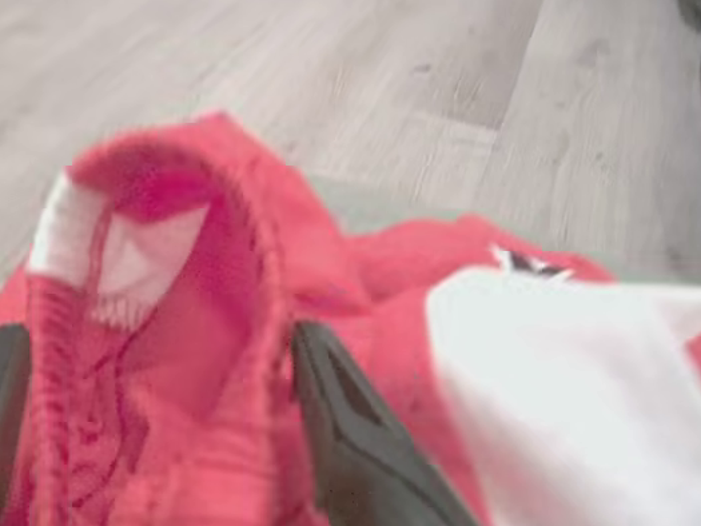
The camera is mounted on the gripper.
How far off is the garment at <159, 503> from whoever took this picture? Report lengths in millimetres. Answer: about 87 mm
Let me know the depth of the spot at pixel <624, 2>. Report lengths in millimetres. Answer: about 1568 mm
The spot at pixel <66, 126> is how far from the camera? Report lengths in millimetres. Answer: about 918 mm
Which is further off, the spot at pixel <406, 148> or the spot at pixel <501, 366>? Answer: the spot at pixel <406, 148>
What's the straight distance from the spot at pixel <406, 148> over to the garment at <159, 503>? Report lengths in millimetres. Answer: about 954 mm
